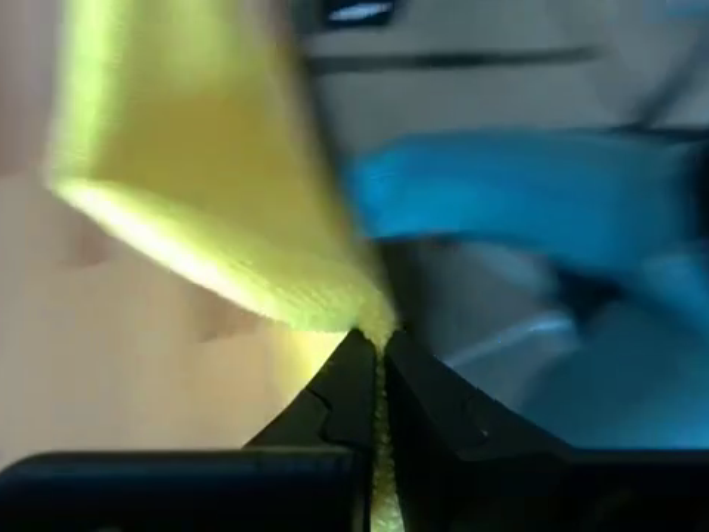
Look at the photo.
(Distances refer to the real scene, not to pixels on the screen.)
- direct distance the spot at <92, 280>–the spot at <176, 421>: 9 cm
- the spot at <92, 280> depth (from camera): 26 cm
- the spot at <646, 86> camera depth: 190 cm
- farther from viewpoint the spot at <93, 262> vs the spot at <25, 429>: the spot at <93, 262>
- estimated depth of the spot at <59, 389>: 24 cm
